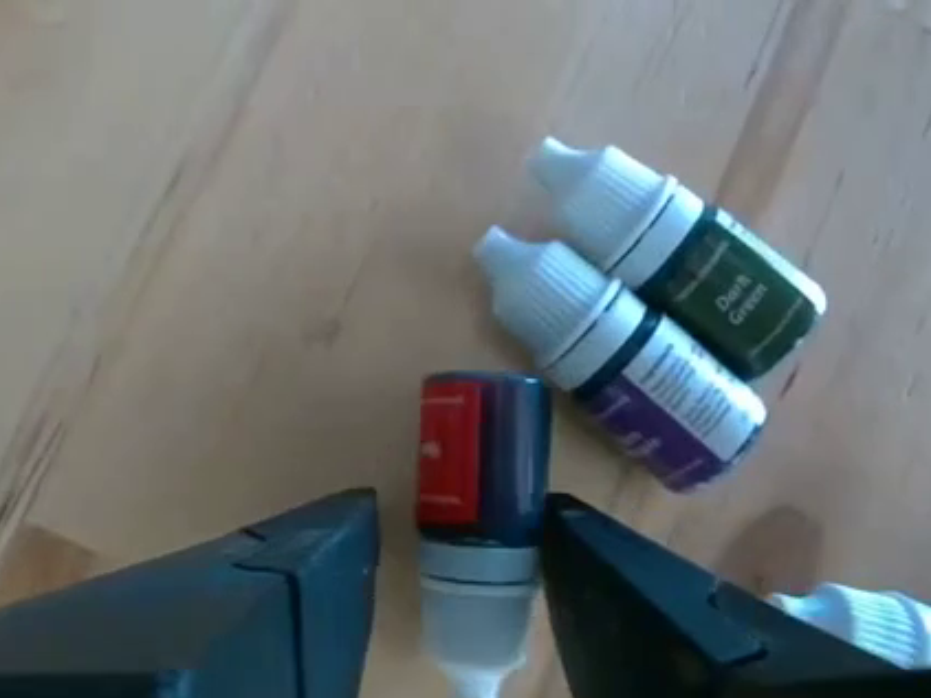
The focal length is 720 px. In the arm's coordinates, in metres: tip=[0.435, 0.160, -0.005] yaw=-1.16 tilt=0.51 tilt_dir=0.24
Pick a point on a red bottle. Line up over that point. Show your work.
Red bottle: pixel (474, 489)
Going straight down, the gripper lands at: (469, 517)
Gap right in the picture ≈ -0.002 m
Gap up in the picture ≈ 0.004 m
Picture right, in the arm's axes = (cos(yaw), sin(yaw)) = (cos(-1.16), sin(-1.16)) = (0.399, -0.917)
Picture up, in the arm's axes = (-sin(yaw), cos(yaw)) = (0.917, 0.399)
Move = gap right × picture right + gap up × picture up = -0.002 × (0.399, -0.917) + 0.004 × (0.917, 0.399) = (0.003, 0.003) m
Goal = tip + move = (0.435, 0.160) + (0.003, 0.003) = (0.438, 0.163) m
Length of the move = √(0.003² + 0.003²) = 0.004 m
Lined up already (within 0.02 m)? 0.004 < 0.02, so yes
